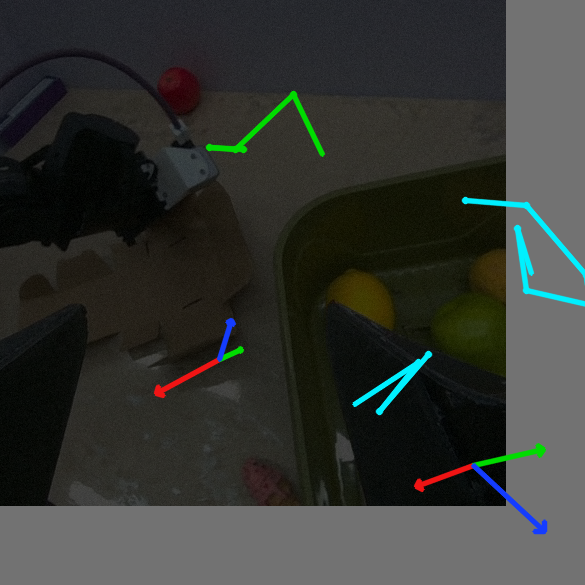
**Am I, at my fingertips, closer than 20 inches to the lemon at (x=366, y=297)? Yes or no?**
yes

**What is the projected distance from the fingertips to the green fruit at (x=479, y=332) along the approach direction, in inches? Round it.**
4 inches

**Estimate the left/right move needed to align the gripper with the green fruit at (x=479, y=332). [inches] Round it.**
right by 9 inches

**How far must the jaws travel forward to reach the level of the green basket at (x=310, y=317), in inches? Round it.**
6 inches

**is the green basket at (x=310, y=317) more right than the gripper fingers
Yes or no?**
yes

